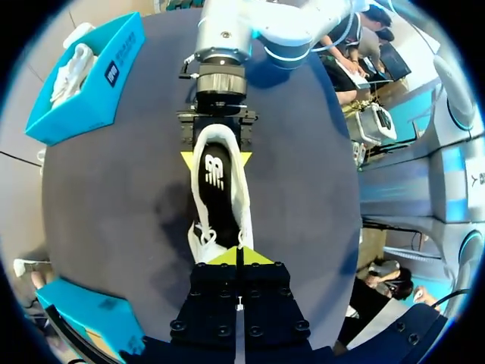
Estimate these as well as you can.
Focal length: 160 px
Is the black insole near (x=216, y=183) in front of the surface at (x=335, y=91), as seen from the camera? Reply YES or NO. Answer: YES
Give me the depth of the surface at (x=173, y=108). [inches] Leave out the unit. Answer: 11.7
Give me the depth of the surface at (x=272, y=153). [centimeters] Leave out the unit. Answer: 33.1
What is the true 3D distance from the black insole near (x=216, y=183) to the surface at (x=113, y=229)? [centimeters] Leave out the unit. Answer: 24.3
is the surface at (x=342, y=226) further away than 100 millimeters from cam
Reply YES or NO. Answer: YES
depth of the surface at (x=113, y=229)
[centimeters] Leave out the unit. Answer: 24.5
